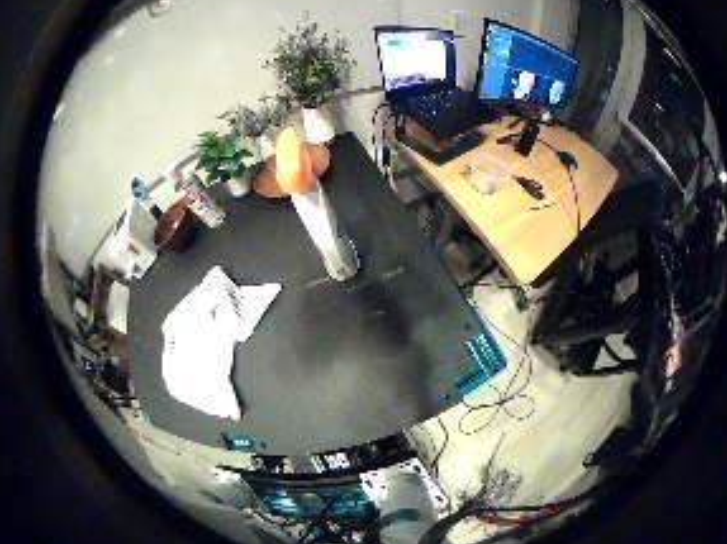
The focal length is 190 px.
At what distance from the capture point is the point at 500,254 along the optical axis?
1.245 feet

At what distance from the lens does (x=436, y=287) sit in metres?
0.37

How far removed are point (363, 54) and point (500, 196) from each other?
2.226ft

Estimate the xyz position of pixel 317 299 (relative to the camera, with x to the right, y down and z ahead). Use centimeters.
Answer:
(-9.2, 5.8, 39.0)

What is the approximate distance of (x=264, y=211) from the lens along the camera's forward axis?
0.51 meters

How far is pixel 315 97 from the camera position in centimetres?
39.8

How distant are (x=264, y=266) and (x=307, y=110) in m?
0.49

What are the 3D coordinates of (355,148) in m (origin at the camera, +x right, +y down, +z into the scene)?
(-0.035, -0.430, 0.576)

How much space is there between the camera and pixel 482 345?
327mm

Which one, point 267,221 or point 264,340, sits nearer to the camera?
point 264,340

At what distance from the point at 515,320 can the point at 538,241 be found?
0.93 metres

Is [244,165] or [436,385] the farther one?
[244,165]

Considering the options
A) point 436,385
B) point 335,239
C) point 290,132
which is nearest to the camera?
point 290,132

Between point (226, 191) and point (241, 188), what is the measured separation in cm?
14.7

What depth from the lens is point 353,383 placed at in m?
0.33

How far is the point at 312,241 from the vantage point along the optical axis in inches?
17.44

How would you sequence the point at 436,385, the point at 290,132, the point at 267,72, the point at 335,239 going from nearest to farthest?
the point at 290,132
the point at 335,239
the point at 436,385
the point at 267,72

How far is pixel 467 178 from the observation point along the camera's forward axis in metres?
0.48

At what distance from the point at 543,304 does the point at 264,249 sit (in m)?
1.62

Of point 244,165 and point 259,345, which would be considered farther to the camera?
point 244,165

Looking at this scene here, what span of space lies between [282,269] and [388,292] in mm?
244

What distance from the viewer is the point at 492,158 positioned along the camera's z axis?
40.7 cm

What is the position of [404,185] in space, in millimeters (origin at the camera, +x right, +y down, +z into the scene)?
(260, -550, 1122)
